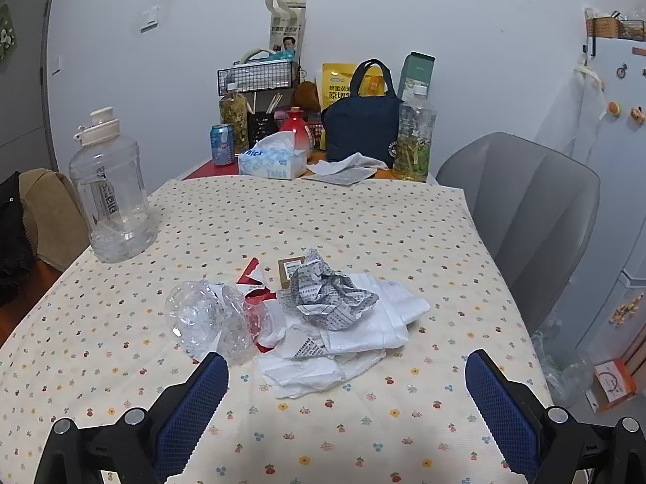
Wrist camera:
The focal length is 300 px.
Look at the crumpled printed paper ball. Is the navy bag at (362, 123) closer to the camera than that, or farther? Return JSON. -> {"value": "farther"}
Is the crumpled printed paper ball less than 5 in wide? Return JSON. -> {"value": true}
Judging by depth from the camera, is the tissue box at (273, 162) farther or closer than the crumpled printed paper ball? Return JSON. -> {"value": "farther"}
